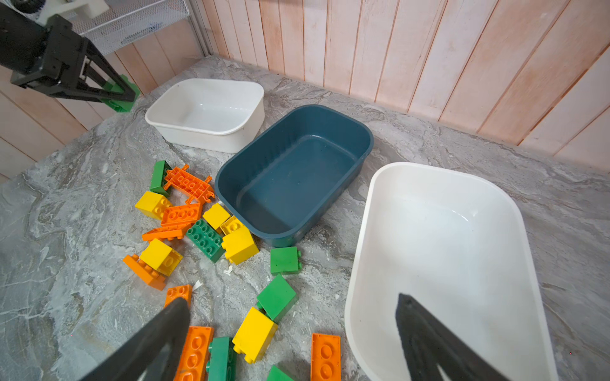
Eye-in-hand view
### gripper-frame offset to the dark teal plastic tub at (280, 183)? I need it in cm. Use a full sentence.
It's 1.3 cm left, 8.1 cm down and 28.3 cm forward in the gripper's frame.

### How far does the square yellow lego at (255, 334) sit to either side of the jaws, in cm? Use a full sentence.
The side offset from the fingertips to the square yellow lego at (255, 334) works out to 3.7 cm left.

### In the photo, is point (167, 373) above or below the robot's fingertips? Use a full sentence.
Point (167, 373) appears below the robot's fingertips in the photo.

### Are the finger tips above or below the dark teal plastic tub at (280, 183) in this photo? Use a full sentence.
In the photo, the finger tips are below the dark teal plastic tub at (280, 183).

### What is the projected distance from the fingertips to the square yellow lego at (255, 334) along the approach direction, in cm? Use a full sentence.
The along-axis distance from the fingertips to the square yellow lego at (255, 334) works out to 8.1 cm.

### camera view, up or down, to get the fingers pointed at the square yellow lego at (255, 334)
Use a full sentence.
In the wrist camera frame, the gripper points at the square yellow lego at (255, 334) by going down.

